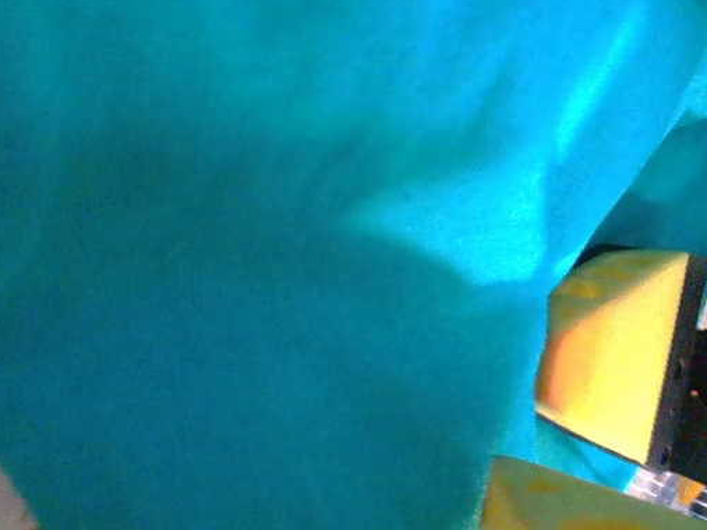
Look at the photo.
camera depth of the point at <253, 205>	7 cm
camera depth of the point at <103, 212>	6 cm
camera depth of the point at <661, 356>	14 cm
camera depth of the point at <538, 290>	10 cm
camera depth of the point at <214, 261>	7 cm
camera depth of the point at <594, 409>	12 cm
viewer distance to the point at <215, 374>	7 cm
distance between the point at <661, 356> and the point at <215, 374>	12 cm
